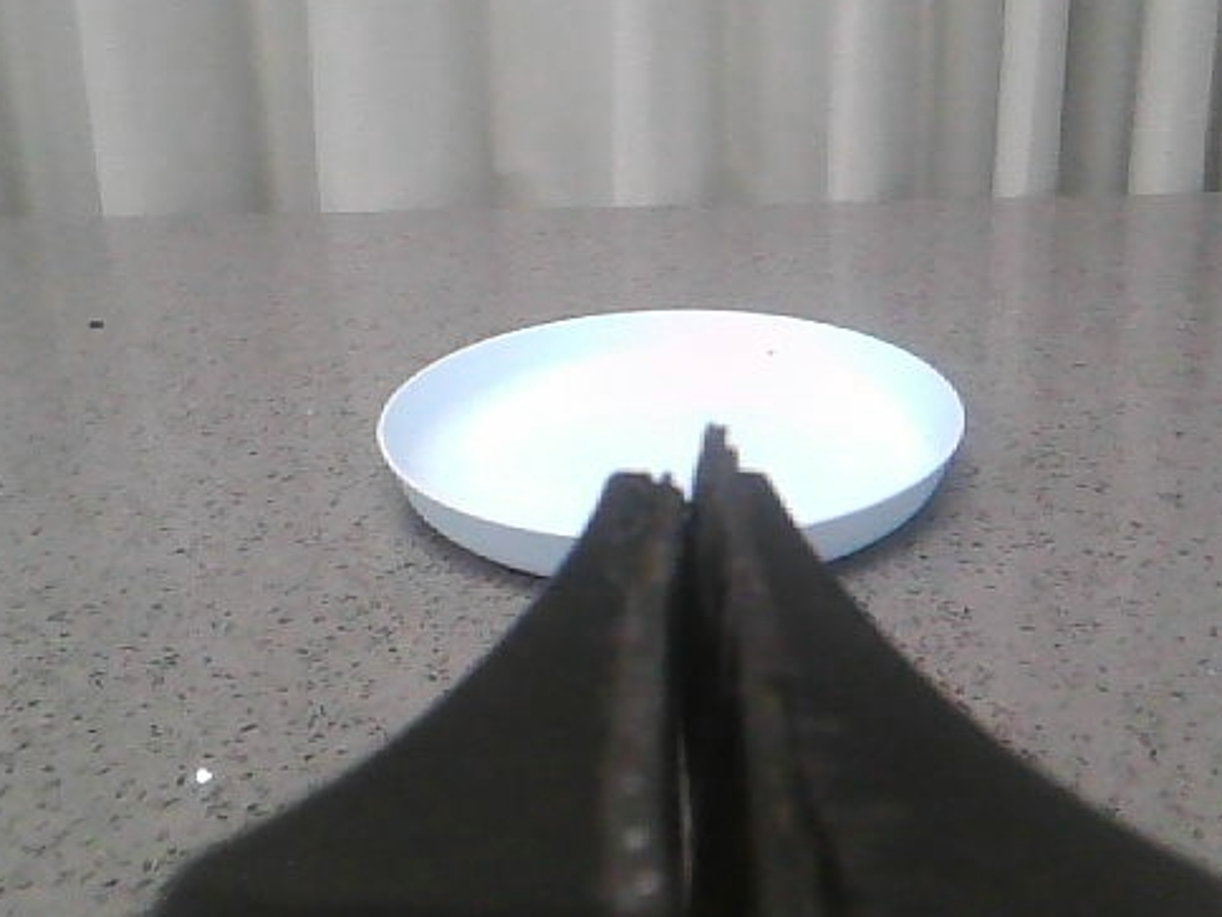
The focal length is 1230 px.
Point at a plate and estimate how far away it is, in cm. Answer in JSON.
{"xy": [503, 435], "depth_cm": 41.8}
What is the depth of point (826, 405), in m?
0.437
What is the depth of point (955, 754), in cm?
7.2
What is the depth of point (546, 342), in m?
0.466
